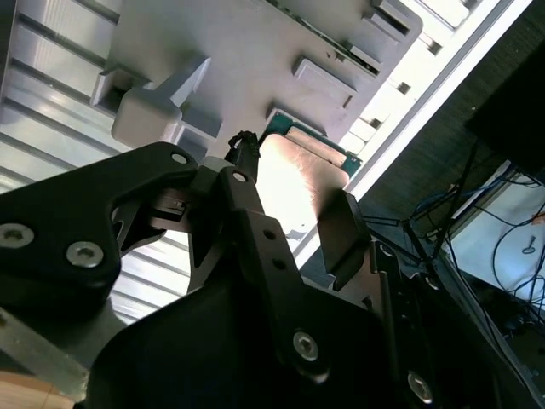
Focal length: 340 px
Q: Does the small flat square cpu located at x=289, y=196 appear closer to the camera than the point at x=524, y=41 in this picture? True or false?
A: true
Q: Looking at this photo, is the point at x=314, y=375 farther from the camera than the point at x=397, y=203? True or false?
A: false
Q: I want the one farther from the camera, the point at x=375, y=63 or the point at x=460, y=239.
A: the point at x=460, y=239
